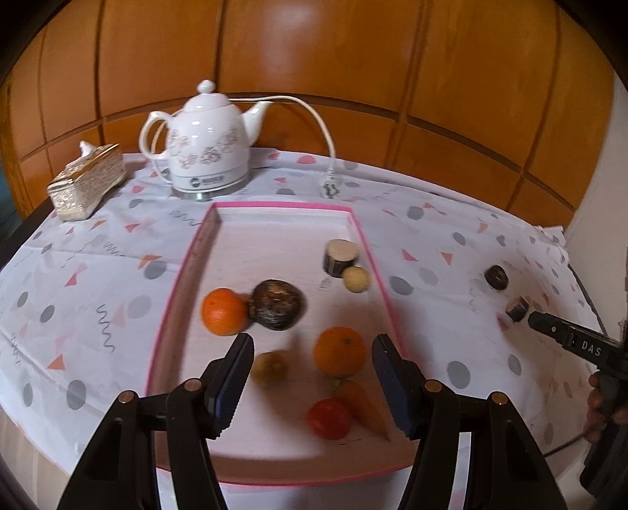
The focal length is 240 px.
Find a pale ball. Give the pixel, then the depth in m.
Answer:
[355,279], 0.235 m

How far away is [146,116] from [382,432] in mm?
711

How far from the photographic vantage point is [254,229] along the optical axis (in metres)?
0.30

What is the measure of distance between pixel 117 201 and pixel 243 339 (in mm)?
454

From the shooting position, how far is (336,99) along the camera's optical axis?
0.38 m

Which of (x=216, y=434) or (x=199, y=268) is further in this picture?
(x=199, y=268)

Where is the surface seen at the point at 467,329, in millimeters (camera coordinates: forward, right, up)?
(233, 181, -66)

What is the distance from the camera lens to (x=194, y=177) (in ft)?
1.08

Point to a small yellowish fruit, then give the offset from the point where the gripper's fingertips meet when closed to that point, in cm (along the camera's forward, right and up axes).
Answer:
(269, 367), offset (2.6, -2.9, -3.1)

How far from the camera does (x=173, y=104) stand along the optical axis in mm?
378

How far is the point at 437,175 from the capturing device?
1.553ft

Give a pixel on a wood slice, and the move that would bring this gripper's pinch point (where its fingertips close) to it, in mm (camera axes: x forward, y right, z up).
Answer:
(340, 254), offset (116, 30, 53)

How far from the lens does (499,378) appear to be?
0.611 feet

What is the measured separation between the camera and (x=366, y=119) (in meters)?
0.41

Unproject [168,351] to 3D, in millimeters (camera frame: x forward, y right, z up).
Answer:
(163, -115, -63)

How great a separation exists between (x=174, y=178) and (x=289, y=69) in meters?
0.30

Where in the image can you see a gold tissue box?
[87, 180]

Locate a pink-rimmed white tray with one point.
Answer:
(373, 272)

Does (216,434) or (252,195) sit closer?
(216,434)

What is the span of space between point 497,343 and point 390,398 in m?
0.24

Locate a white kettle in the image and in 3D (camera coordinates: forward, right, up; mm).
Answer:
(208, 145), at (301, -154, 191)

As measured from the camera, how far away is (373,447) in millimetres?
139

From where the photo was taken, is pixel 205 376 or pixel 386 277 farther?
pixel 386 277
